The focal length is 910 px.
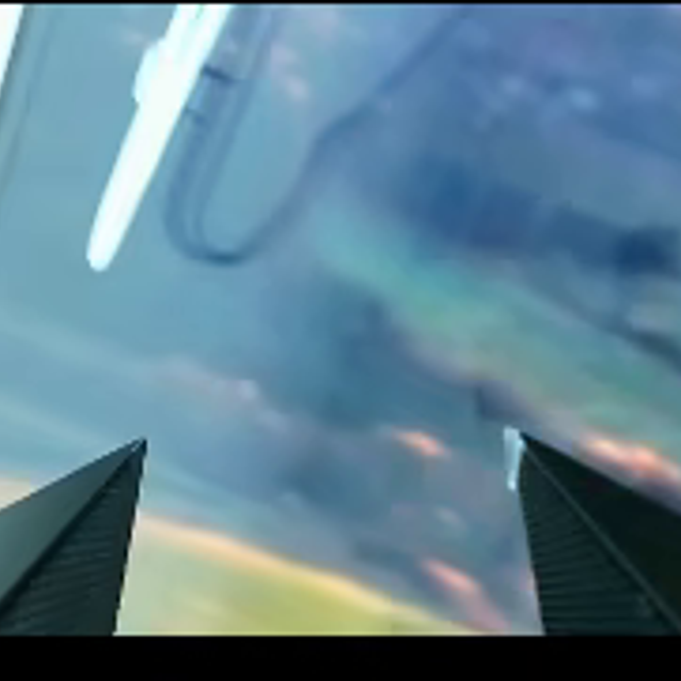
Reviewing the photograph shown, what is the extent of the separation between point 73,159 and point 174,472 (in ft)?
0.46

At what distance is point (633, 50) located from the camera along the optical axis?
30.0cm

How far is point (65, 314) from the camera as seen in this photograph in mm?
383

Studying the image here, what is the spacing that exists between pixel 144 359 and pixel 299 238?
3.38 inches

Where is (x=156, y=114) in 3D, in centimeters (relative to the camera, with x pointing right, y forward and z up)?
(-7.4, 35.8, 9.0)

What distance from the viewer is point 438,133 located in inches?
12.73

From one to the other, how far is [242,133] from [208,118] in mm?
16

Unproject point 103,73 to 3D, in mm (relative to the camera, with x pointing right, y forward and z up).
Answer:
(-96, 363, 109)

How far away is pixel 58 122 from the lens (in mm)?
373

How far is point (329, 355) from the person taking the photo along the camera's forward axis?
0.35 meters

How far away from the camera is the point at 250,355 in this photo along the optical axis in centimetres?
36.1

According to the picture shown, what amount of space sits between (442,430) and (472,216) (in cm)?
8.5

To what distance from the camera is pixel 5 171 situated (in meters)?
0.39

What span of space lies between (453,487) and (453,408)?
3.6 centimetres

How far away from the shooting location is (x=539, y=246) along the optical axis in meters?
0.32

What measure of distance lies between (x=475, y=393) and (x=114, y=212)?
163mm

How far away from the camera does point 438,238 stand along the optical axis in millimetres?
328

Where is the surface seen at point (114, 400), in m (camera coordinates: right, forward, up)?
(-0.096, 0.383, -0.026)
